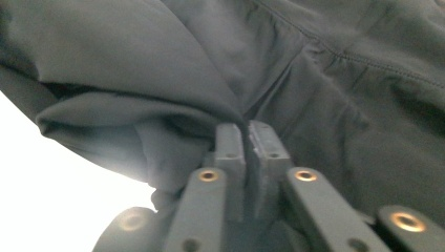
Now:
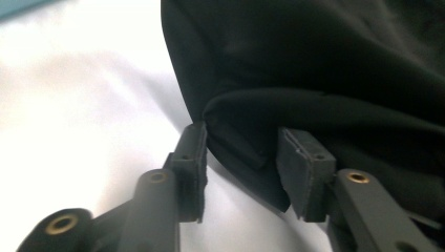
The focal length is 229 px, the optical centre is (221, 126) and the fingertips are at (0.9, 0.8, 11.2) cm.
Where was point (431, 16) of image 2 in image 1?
[253, 6]
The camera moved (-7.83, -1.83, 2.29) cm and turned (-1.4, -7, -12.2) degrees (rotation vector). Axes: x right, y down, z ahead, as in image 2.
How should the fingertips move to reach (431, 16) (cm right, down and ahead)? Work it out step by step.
In image 1: (253, 6)
Lens distortion: small
Corrected for the turn = (253, 6) rotated by (1.4, 7, 12.2) degrees = (309, 8)
Disparity in x = 309 - 431 = -122 px
Pixels from centre = 309 - 221 = 88 px
Depth = (focal length · move right - pixels from centre · move ahead) / disparity = (229 · (-7.83) - 88 · 2.29) / (-122) = (-1793.07 - 201.52) / (-122) = -1994.59 / (-122) = 16.3 cm
Right of the camera ≈ 15.1 cm
Down from the camera ≈ -7.9 cm
Offset = (right, down, depth) - fingertips = (15.1, -7.9, 16.3) - (0.9, 0.8, 11.2) = (14.2, -8.7, 5.1) cm
Would closing now pinch that exact spot? no
